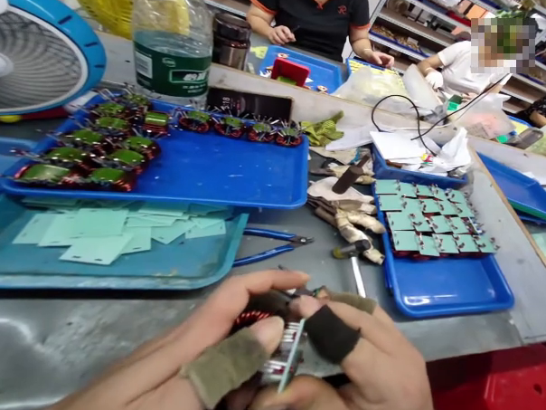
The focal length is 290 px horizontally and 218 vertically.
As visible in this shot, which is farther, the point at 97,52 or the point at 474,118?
the point at 474,118

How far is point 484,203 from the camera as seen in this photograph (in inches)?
21.44

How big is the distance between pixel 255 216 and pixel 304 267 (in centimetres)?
13.8

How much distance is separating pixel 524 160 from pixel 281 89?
816mm

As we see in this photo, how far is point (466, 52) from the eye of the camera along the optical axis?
998mm

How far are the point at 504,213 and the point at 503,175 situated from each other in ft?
1.07

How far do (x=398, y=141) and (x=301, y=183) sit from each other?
0.30 meters

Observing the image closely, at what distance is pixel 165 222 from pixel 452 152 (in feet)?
2.01

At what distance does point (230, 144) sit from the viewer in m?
0.56

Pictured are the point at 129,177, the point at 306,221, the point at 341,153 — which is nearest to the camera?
the point at 129,177

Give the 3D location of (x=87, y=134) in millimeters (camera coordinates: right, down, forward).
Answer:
(-232, -131, 474)

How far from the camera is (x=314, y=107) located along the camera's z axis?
62.9 cm

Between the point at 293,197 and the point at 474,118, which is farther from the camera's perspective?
the point at 474,118

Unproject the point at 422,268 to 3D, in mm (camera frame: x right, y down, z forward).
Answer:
(260, 158, 493)

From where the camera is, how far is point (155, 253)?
0.45 metres

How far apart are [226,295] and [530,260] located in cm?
52.5

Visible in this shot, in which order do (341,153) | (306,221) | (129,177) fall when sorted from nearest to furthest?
1. (129,177)
2. (306,221)
3. (341,153)

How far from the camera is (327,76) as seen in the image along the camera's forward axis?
914 mm

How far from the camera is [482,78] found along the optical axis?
108.0cm

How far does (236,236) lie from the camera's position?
17.48 inches

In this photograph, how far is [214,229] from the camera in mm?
487

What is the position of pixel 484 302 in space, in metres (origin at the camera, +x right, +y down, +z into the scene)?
(0.371, 0.243, 0.474)

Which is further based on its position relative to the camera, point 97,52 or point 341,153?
point 341,153
